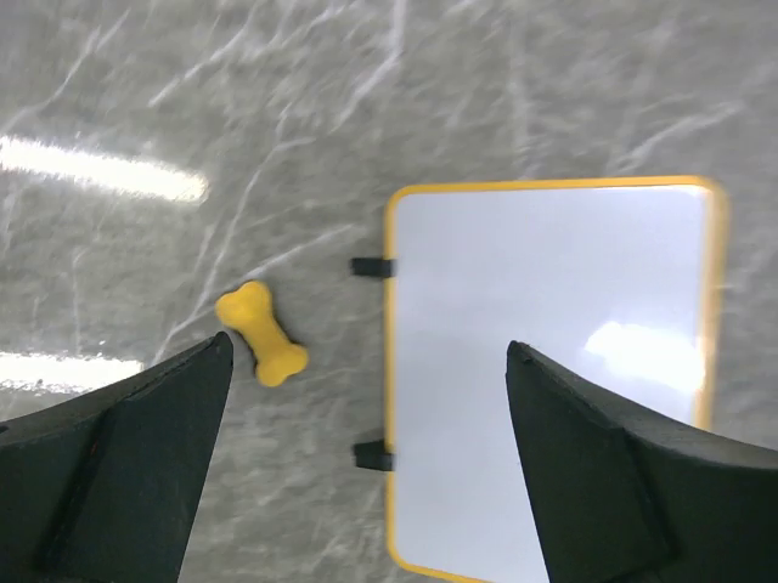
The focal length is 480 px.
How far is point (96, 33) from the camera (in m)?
0.292
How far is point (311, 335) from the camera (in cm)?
36.1
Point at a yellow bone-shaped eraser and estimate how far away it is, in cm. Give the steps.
Location: (244, 310)
Endpoints: (235, 291), (289, 374)
Apparent size = sqrt((289 - 235)^2 + (374 - 291)^2) = 99 px
True size: about 6.8 cm
Distance from the camera = focal length * true size / apparent size = 480 * 6.8 / 99 = 33.0 cm
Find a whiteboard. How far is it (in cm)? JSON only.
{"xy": [596, 272], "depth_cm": 31.0}
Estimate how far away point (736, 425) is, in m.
0.553
